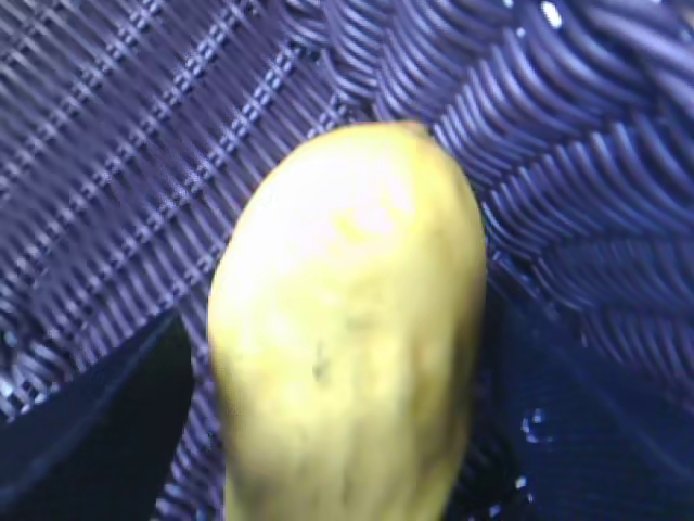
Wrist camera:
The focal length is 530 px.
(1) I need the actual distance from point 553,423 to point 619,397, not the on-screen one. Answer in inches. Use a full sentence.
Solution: A straight line from point 553,423 to point 619,397 would be 0.6 inches long.
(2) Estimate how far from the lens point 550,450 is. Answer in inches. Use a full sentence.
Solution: Along the camera's viewing axis, point 550,450 is 3.6 inches out.
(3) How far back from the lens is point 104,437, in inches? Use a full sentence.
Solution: From the lens, point 104,437 is about 3.3 inches away.
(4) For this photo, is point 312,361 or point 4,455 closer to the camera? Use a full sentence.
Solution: Of the two, point 312,361 and point 4,455, the one nearest the camera is point 4,455.
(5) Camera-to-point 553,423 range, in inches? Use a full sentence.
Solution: The camera depth at point 553,423 is 3.5 inches.
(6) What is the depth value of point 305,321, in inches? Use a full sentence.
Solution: The camera sees point 305,321 at a depth of 3.8 inches.
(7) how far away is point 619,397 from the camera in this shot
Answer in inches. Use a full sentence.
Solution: By my estimate, point 619,397 is 3.1 inches from the camera.
